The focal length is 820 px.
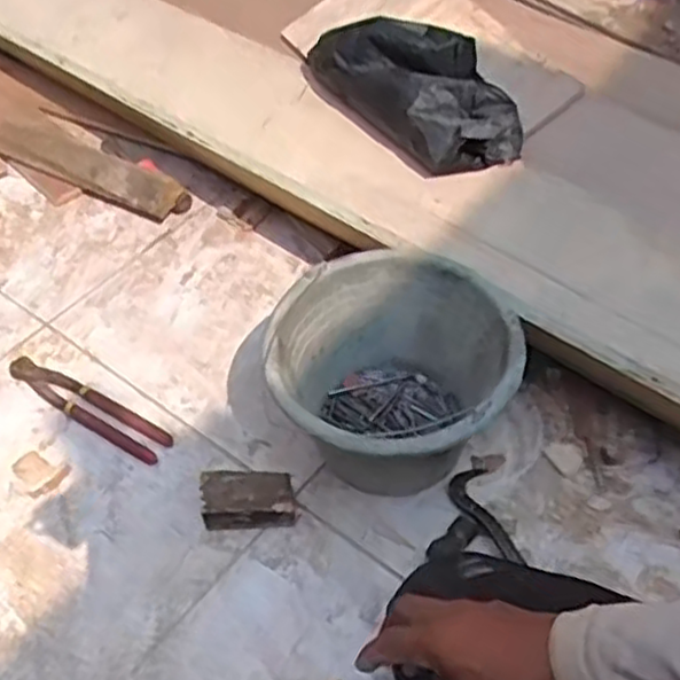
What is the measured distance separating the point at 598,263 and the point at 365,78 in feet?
1.299

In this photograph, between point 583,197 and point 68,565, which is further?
point 583,197

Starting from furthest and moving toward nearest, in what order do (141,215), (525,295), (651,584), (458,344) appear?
(141,215) > (525,295) > (458,344) > (651,584)

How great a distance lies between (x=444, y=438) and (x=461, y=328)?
0.181 m

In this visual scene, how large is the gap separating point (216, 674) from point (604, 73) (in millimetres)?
942

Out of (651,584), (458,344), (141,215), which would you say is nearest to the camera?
(651,584)

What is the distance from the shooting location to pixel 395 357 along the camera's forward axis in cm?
94.1

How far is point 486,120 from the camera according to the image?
101.3cm

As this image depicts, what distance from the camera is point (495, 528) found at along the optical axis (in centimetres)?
80.6

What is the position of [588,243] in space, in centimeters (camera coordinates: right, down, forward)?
(29.5, -11.4, 96.2)

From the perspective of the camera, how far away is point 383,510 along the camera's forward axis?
2.777 feet

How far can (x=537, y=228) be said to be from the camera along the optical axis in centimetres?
99.0

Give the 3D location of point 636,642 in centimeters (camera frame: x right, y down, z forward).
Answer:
(17.0, 17.3, 46.7)

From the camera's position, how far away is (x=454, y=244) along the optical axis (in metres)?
1.032

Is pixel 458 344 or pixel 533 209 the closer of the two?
pixel 458 344

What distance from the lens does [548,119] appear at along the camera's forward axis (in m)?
1.020

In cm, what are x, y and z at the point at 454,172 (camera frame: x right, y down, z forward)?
(14.3, -20.9, 101.6)

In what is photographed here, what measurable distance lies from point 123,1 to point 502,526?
101.8 centimetres

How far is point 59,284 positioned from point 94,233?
0.100 m

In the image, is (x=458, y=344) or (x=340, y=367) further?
(x=340, y=367)

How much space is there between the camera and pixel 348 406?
0.904m

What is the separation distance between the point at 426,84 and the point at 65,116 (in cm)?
57.0

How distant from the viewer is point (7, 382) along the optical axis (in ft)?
3.180
